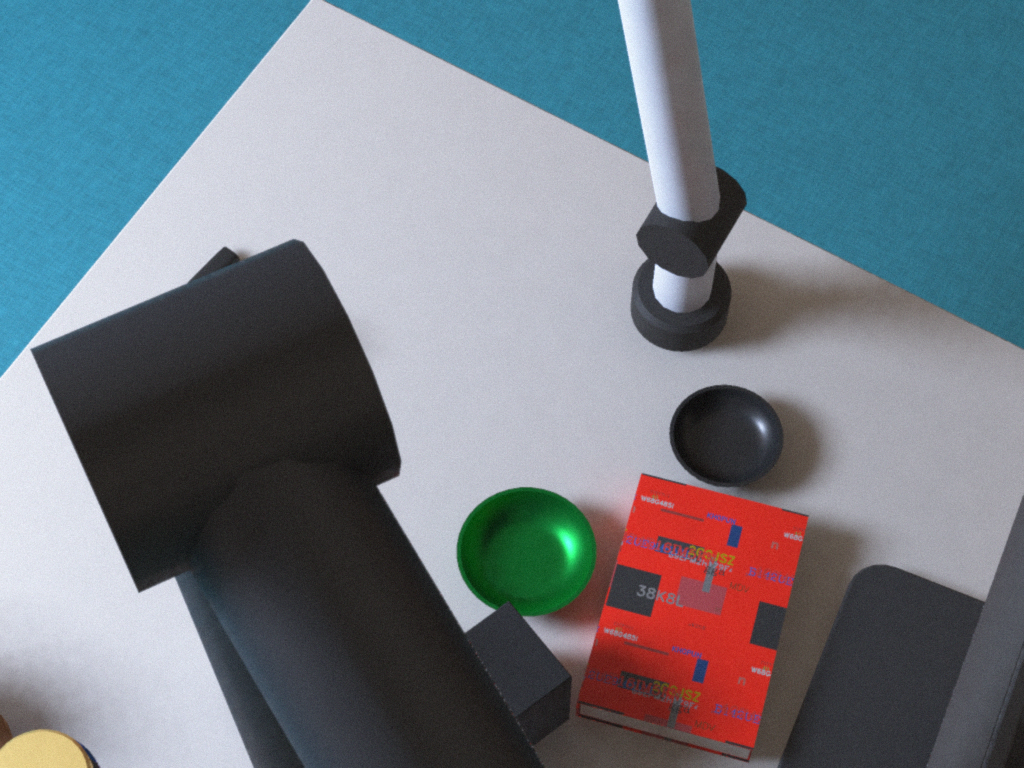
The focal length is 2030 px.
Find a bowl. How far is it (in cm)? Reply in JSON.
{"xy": [726, 436], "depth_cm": 145.2}
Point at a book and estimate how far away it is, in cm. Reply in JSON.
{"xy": [693, 617], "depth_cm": 136.3}
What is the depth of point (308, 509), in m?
0.674
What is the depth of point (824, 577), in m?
1.406
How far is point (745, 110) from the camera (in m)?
2.460
